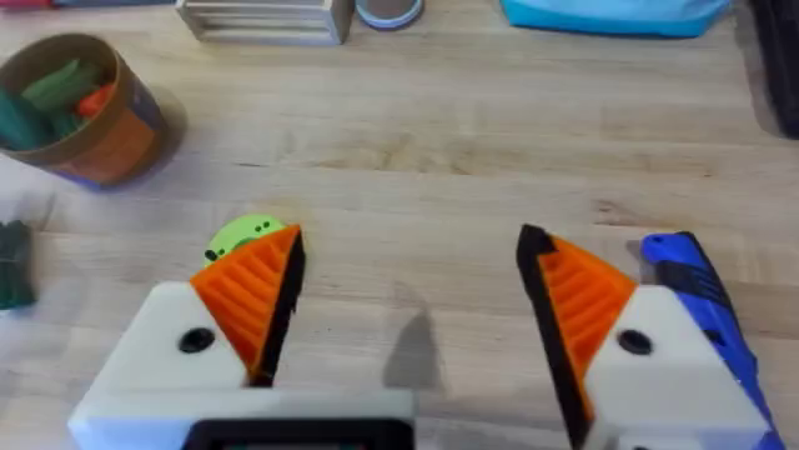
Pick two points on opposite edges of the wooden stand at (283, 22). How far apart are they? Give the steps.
Real size ≈ 19.1 cm
Endpoints: (186, 22), (350, 22)
Size in the image = 350 - 186 = 164 px
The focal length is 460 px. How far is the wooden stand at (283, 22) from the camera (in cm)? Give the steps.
Distance from the camera = focal length * real size / size in the image = 460 * 19.1 / 164 = 53.6 cm
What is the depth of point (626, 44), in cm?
49.8
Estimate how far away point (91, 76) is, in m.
0.474
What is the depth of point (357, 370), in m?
0.397
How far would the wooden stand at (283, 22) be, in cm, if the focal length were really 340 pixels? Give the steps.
Distance from the camera = focal length * real size / size in the image = 340 * 19.1 / 164 = 39.6 cm
